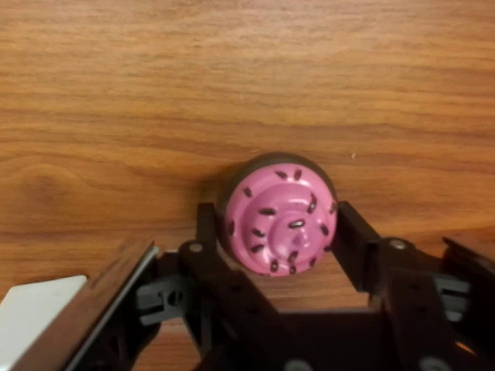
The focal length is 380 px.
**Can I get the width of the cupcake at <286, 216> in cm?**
4.6 cm

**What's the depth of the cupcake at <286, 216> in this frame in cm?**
14.3 cm

